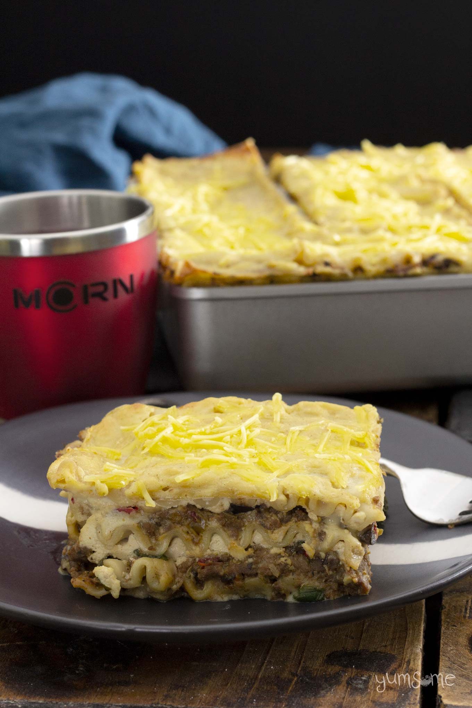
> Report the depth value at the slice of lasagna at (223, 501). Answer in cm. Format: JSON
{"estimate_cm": 42.8}
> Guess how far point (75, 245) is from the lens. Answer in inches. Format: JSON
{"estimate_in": 22.2}
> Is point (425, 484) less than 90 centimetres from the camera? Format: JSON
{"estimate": true}
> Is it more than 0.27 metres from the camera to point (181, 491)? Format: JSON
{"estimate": true}
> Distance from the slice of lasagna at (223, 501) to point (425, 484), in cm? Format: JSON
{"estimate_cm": 9.3}
